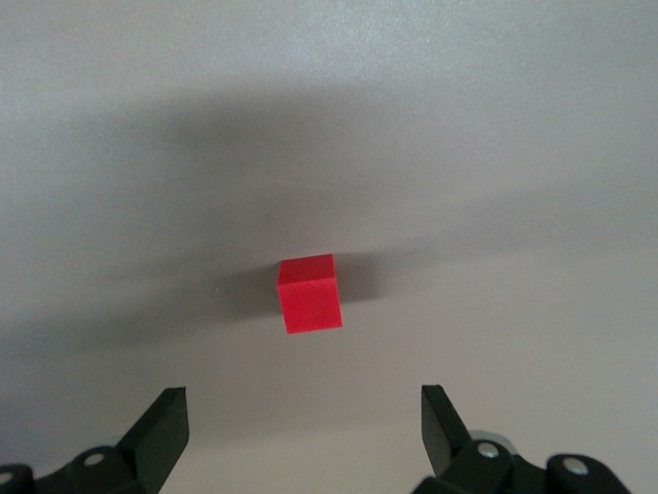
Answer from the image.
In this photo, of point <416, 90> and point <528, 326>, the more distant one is point <528, 326>.
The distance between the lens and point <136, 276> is 263 mm.
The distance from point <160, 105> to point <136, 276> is 112 mm.
